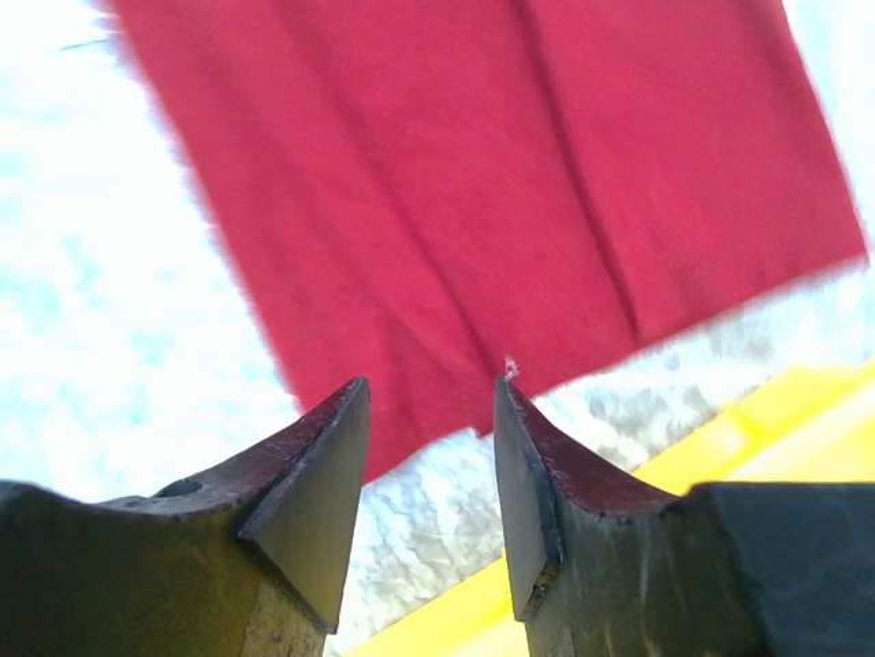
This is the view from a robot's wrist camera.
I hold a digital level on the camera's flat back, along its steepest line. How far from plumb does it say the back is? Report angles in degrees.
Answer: approx. 79°
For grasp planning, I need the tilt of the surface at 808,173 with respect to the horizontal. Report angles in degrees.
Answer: approx. 3°
